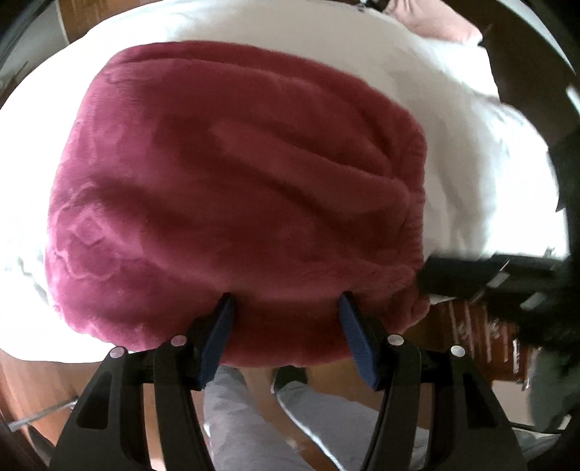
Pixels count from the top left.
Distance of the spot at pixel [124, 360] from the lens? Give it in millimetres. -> 57mm
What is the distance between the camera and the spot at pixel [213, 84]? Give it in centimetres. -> 9.2cm
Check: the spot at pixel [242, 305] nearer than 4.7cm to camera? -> nope
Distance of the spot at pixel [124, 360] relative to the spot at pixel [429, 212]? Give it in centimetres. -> 36.6cm
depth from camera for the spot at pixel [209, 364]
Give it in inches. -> 2.8in
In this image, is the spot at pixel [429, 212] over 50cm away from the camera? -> nope
